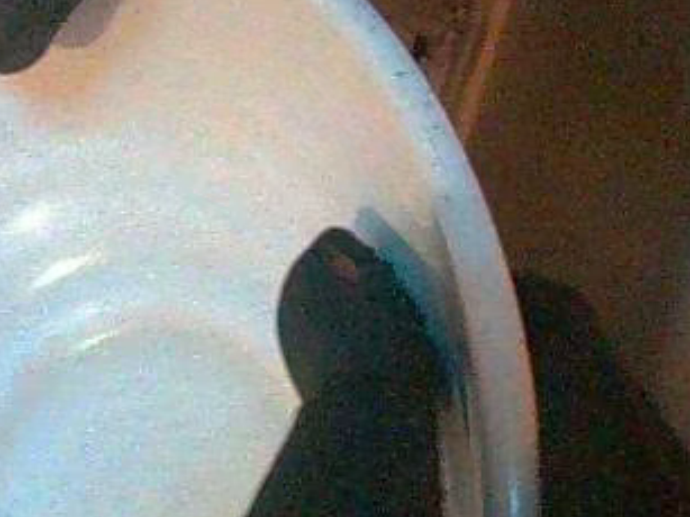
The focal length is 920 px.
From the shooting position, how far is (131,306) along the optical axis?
147 millimetres

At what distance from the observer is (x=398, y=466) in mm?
67

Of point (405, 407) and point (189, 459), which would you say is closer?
point (405, 407)

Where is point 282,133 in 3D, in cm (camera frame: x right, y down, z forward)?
(-0.8, -1.5, 11.3)

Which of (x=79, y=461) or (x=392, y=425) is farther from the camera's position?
(x=79, y=461)

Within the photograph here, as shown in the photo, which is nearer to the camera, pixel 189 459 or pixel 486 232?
pixel 486 232

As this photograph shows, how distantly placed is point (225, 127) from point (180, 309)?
3.3 cm

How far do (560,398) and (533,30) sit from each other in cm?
41.5

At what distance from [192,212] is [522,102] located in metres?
0.35

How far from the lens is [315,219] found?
4.52 inches

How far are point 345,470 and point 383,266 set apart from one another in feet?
0.10

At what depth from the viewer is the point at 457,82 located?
0.48 metres

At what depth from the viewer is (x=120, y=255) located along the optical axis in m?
0.15

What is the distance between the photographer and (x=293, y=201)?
117 mm

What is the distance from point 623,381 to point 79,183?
9.9 cm

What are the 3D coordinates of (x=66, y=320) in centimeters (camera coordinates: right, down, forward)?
(-4.7, 1.1, 15.3)

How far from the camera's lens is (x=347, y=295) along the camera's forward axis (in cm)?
9.1

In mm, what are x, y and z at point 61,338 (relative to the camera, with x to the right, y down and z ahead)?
(-47, 14, 153)

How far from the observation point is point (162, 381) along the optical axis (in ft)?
0.46

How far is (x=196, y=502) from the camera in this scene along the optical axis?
0.13 meters
